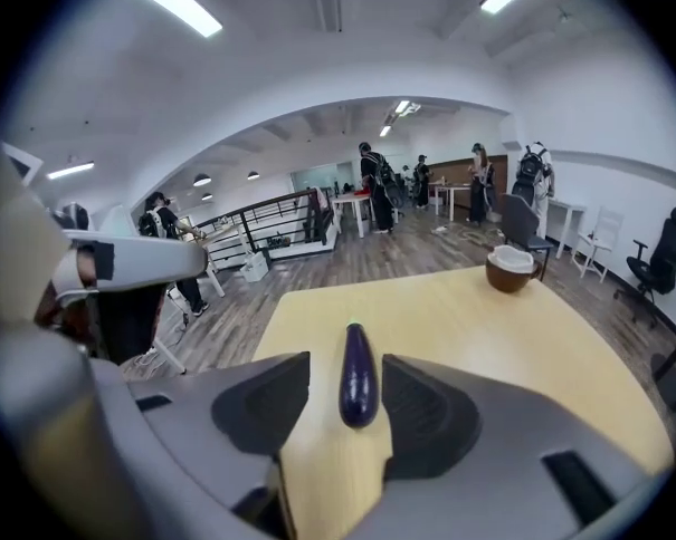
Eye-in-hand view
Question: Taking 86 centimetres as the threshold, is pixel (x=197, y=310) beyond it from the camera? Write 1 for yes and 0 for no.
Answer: 1

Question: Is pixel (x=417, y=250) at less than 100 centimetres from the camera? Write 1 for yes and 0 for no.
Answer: 0

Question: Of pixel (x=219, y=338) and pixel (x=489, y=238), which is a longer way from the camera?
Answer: Pixel (x=489, y=238).

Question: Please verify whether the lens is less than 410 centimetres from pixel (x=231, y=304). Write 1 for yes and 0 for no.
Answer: 1

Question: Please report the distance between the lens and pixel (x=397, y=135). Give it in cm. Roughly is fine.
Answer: 446 centimetres.

